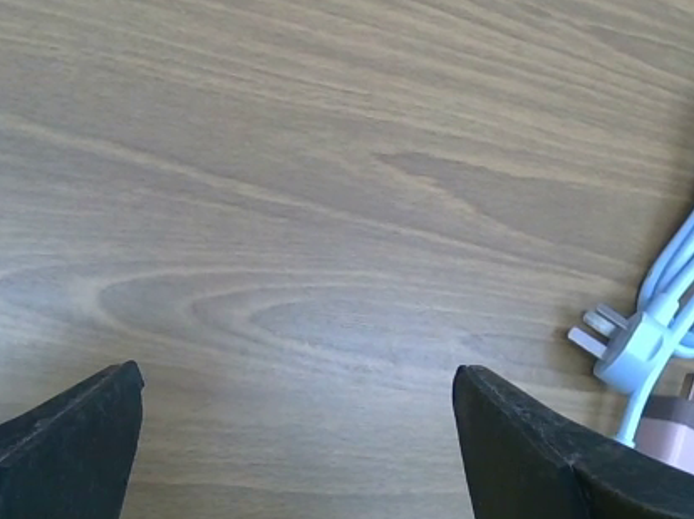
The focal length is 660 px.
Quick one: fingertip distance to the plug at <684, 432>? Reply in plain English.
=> From the fingertips, the distance to the plug at <684, 432> comes to 229 millimetres.
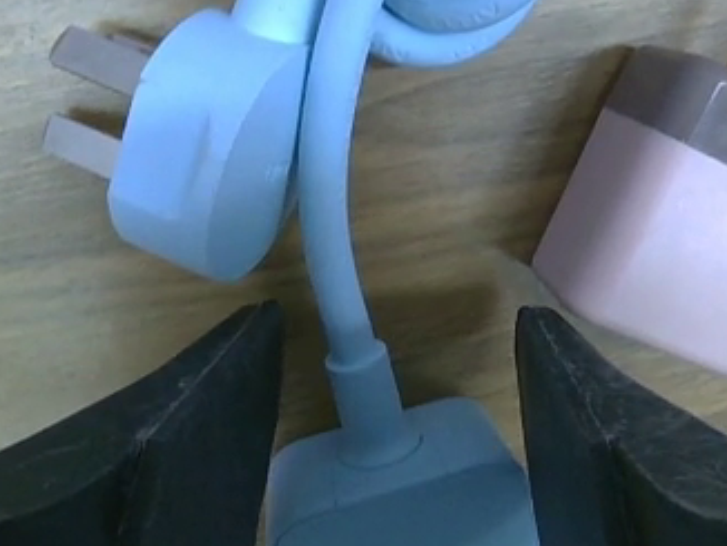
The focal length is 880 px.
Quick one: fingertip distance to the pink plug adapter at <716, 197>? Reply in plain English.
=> From the fingertips, the distance to the pink plug adapter at <716, 197> comes to 56 millimetres.
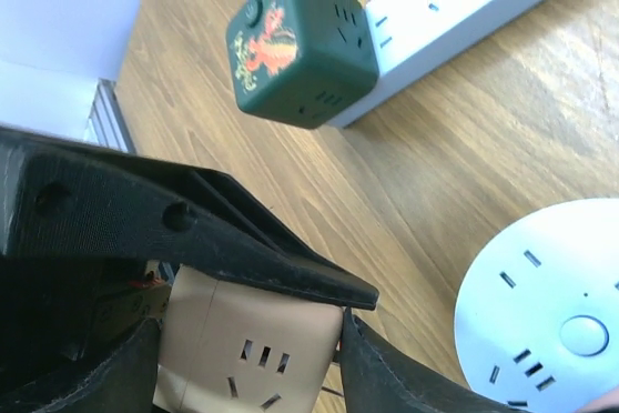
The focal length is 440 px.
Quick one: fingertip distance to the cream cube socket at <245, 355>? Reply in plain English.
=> From the fingertips, the distance to the cream cube socket at <245, 355> comes to 14 millimetres.
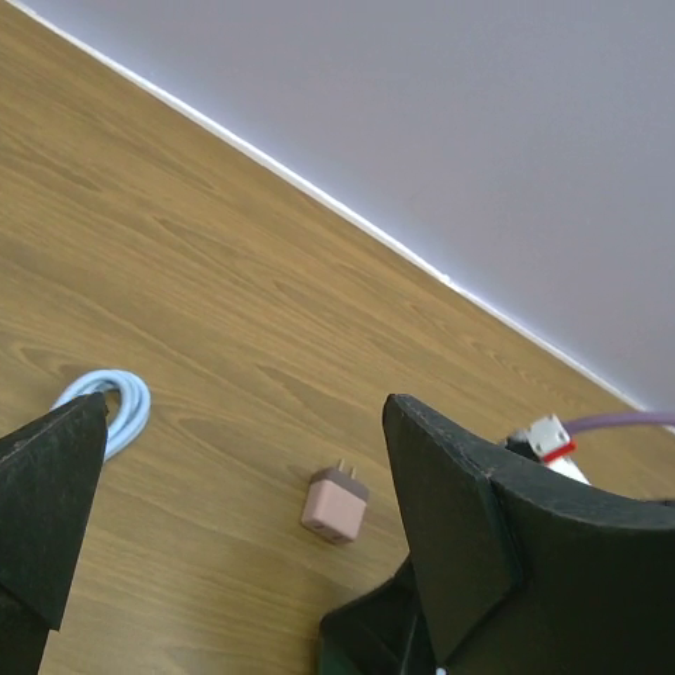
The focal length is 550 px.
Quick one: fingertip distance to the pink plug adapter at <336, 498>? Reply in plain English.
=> From the fingertips, the distance to the pink plug adapter at <336, 498> comes to 288 millimetres.
